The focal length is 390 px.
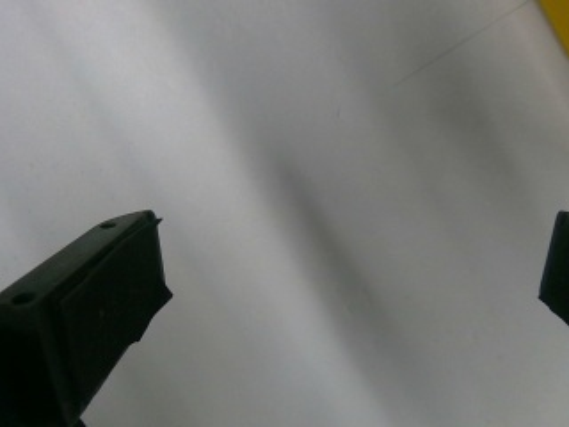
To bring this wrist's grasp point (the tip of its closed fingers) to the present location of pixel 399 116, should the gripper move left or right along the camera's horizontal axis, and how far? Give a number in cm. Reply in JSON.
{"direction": "right", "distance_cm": 3.4}

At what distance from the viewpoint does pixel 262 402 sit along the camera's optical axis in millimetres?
189

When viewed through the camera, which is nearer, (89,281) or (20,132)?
(89,281)

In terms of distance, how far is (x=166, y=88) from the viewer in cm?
17.8

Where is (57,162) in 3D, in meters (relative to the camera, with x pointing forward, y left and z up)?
(0.184, 0.102, 0.023)

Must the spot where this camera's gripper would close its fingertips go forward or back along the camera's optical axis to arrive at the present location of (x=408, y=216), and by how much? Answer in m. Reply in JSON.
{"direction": "forward", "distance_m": 0.066}

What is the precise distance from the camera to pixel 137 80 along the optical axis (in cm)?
17.9

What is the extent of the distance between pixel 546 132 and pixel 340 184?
100mm

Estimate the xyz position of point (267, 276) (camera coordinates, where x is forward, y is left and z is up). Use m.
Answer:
(0.184, 0.007, -0.030)

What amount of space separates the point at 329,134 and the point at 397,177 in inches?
1.46

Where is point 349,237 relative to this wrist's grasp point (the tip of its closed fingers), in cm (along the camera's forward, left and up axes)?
(6.9, -1.2, -0.5)

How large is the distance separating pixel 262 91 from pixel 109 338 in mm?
131

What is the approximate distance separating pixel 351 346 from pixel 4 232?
0.169m

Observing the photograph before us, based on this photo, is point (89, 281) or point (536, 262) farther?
point (536, 262)

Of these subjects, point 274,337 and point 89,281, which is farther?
point 274,337

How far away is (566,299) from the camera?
0.265 feet

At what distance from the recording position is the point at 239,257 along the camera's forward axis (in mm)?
184

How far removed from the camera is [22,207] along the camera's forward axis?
0.612 feet

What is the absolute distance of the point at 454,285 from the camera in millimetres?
179

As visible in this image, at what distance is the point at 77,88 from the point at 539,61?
210 mm

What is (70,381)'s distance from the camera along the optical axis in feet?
0.211

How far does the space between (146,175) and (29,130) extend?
0.181 ft

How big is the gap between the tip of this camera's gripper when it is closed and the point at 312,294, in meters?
0.079

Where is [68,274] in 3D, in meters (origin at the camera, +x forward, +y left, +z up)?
(0.065, 0.034, -0.010)

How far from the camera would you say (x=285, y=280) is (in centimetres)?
18.4
